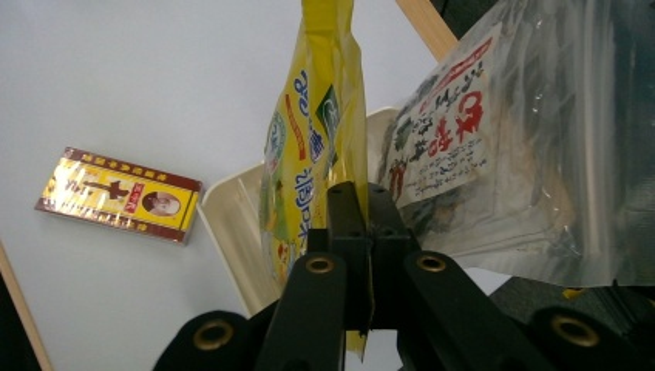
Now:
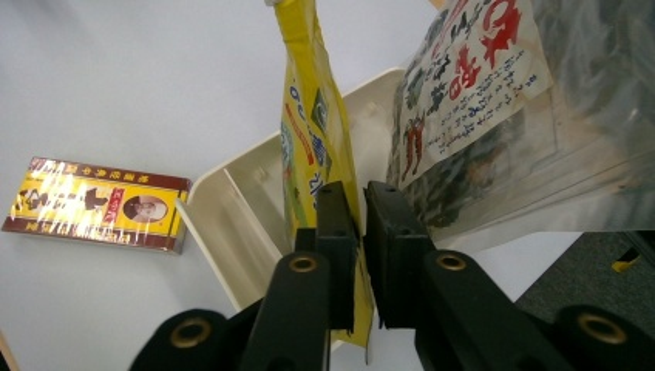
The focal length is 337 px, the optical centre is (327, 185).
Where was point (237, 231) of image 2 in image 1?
[238, 231]
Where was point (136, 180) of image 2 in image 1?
[155, 177]
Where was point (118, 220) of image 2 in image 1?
[137, 211]
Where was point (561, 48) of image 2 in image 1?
[503, 146]
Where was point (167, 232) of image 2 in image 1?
[179, 226]
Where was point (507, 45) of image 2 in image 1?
[472, 130]
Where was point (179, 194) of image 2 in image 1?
[192, 193]
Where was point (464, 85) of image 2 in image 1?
[439, 148]
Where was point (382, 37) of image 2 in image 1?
[381, 73]
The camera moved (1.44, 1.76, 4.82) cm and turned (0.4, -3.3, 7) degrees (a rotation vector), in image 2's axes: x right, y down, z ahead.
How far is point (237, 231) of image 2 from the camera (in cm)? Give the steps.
In image 1: (238, 231)
Lens distortion: small
With the camera's turn undone = (238, 231) rotated by (-0.4, 3.3, -7) degrees = (265, 242)
Parallax in x = 265 - 237 = 28 px
Pixels from centre = 265 - 327 = -62 px
Depth = (focal length * move right - pixels from centre * move ahead) / parallax = (337 * 1.44 - (-62) * 4.82) / 28 = (485.28 - (-298.84)) / 28 = 784.12 / 28 = 28.0 cm
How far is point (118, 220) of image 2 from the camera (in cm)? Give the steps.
In image 1: (137, 211)
Lens distortion: small
With the camera's turn undone = (137, 211) rotated by (-0.4, 3.3, -7) degrees = (166, 234)
Parallax in x = 166 - 118 = 48 px
Pixels from centre = 166 - 327 = -161 px
Depth = (focal length * move right - pixels from centre * move ahead) / parallax = (337 * 1.44 - (-161) * 4.82) / 48 = (485.28 - (-776.02)) / 48 = 1261.3 / 48 = 26.3 cm
